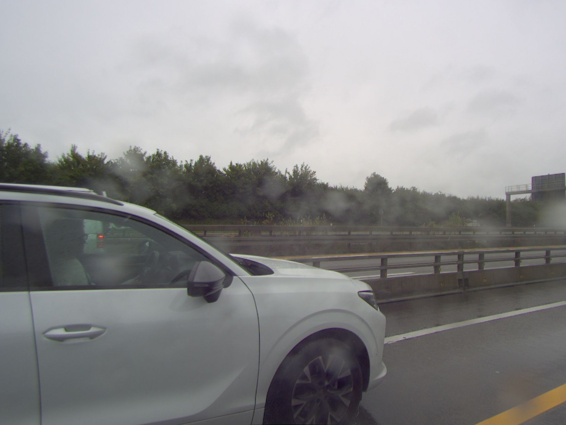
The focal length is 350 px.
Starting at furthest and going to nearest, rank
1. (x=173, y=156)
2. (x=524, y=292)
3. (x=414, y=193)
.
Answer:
(x=414, y=193) → (x=173, y=156) → (x=524, y=292)

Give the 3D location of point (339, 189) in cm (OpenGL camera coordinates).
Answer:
(785, 312, -4828)

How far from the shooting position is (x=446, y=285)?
7.20 m

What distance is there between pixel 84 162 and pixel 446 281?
1363 inches

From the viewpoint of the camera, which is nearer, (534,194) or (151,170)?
(151,170)

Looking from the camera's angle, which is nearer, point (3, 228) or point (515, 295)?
point (3, 228)

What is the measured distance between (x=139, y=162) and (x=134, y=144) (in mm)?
1741

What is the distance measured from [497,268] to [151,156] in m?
36.2

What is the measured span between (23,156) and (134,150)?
8882 mm

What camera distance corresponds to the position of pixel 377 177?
51.7 meters

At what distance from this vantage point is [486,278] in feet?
25.6

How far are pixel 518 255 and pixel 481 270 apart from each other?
5.13ft

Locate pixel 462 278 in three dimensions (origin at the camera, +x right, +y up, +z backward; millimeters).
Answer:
(4020, -1412, -7693)

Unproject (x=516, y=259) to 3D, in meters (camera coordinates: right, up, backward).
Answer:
(5.73, -1.09, -8.38)

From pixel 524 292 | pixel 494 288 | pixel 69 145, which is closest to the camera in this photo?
pixel 494 288

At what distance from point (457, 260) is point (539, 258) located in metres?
3.86

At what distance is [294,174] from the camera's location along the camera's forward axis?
45133mm

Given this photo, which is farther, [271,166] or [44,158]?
[271,166]

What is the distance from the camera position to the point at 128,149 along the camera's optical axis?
118 ft

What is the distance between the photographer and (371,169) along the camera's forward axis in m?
52.8

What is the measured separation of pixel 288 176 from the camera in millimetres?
44091

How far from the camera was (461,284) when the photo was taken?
7.17m

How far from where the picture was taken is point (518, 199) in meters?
70.0
